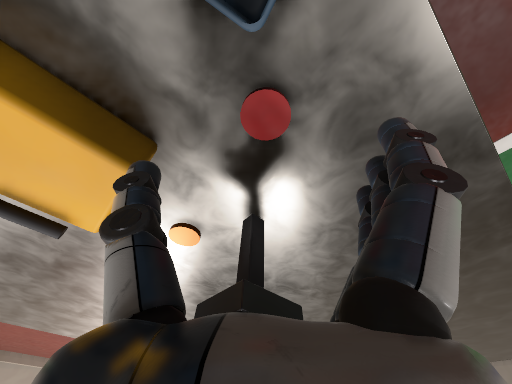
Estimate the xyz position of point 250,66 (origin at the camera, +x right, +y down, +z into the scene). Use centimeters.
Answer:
(-0.5, -11.1, 18.3)

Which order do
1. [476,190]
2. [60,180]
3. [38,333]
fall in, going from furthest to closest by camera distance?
[38,333] > [476,190] > [60,180]

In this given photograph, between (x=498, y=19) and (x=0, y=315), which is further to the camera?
(x=498, y=19)

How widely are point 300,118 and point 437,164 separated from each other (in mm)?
154

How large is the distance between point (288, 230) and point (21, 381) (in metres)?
8.012

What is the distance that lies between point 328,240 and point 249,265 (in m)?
0.160

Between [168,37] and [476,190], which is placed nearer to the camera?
[168,37]

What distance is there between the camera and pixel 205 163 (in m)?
0.250

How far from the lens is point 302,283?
43.1 cm

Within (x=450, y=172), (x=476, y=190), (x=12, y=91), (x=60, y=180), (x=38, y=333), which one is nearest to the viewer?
(x=450, y=172)

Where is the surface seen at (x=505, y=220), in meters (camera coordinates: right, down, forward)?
(0.354, 0.040, 0.293)

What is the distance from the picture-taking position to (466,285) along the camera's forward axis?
1.354 ft

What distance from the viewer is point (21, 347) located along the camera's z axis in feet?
14.216

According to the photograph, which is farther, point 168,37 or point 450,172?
point 168,37

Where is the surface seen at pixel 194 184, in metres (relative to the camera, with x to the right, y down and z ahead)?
(-0.081, -0.010, 0.271)

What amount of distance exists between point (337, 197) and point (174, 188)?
0.219m

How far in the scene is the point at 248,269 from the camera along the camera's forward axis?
0.767ft

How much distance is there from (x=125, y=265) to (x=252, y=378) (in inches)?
2.47

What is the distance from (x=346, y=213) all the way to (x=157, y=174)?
256mm

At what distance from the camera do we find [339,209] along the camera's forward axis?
29.1cm

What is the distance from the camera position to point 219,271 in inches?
16.21

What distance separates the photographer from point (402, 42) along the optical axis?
0.552ft

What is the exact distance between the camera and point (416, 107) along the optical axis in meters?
0.200
